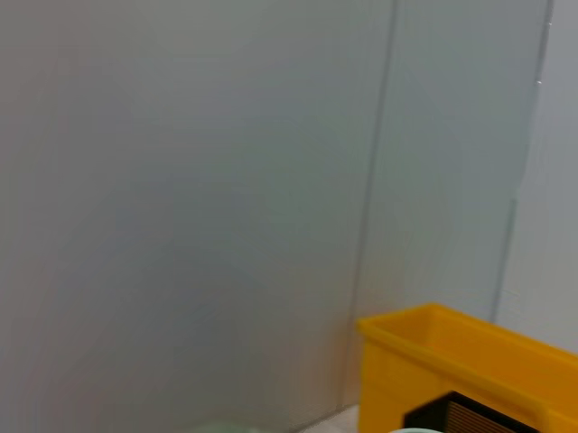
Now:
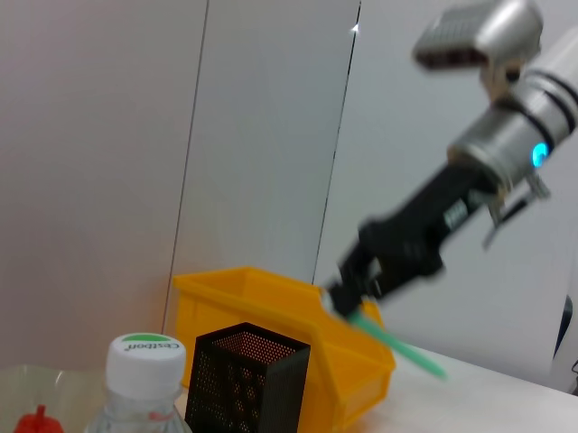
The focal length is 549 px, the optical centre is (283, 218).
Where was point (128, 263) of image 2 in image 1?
[312, 306]
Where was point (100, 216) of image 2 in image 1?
[287, 260]
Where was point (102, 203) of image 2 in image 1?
[289, 247]
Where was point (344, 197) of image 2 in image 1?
[537, 211]
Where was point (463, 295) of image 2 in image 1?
out of view
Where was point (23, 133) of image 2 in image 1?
[217, 185]
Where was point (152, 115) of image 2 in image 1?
[339, 147]
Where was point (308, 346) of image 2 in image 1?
[535, 430]
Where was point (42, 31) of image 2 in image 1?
[236, 74]
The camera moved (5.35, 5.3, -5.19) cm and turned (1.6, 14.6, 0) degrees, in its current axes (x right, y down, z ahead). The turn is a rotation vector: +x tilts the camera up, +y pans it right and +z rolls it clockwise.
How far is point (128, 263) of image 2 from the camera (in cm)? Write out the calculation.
Match in image 1: (312, 306)
Lens distortion: small
Without the rotation = (312, 306) rotated by (-1.6, -14.6, 0) degrees = (170, 324)
Parallax in y = 324 - 263 = 61 px
Pixels from centre = 324 - 218 = 106 px
Depth = (focal length * move down - pixels from centre * move ahead) / parallax = (549 * 5.3 - 106 * (-5.19)) / 61 = (2909.7 - (-550.14)) / 61 = 3459.84 / 61 = 56.7 cm
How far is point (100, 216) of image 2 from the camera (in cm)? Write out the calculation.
Match in image 1: (287, 260)
Lens distortion: small
Without the rotation = (287, 260) rotated by (-1.6, -14.6, 0) degrees = (144, 277)
Parallax in y = 277 - 216 = 61 px
Pixels from centre = 277 - 218 = 59 px
Depth = (focal length * move down - pixels from centre * move ahead) / parallax = (549 * 5.3 - 59 * (-5.19)) / 61 = (2909.7 - (-306.21)) / 61 = 3215.91 / 61 = 52.7 cm
